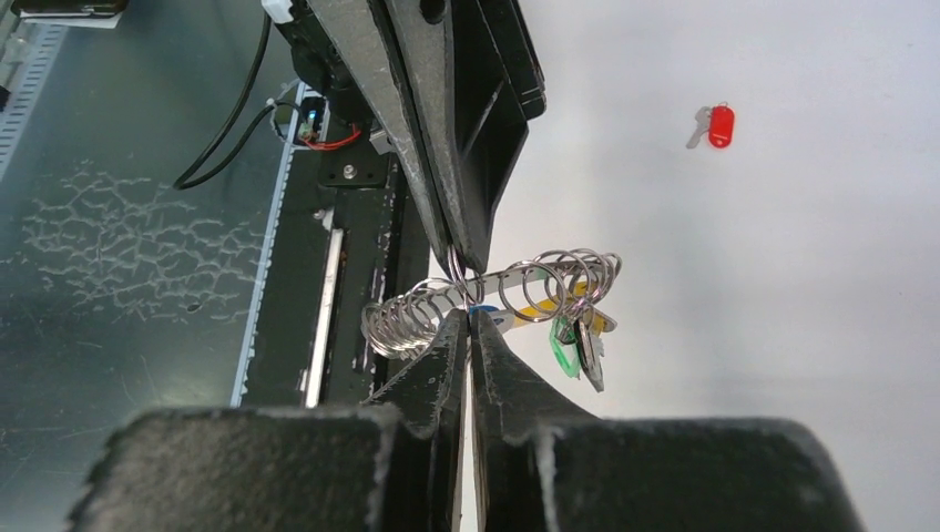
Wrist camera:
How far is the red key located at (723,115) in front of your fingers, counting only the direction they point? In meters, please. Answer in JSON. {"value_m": 0.330}
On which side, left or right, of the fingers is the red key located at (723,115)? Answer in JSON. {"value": "right"}
